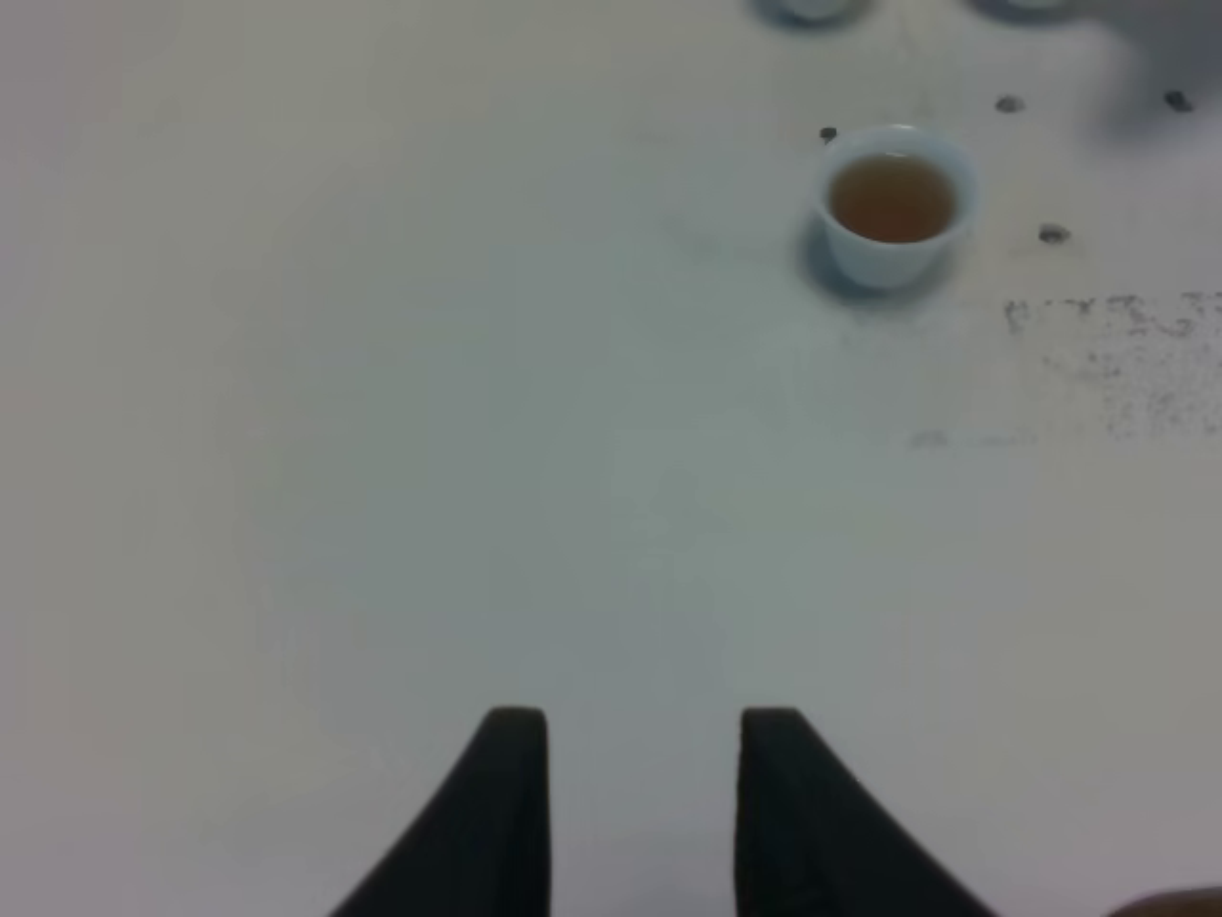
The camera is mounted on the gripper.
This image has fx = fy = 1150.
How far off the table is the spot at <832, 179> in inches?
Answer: It's 1.2 in up.
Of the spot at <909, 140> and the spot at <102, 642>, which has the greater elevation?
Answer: The spot at <909, 140> is higher.
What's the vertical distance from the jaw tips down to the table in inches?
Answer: I'd estimate 8.3 in.
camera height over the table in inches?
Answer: It's 13.1 in up.
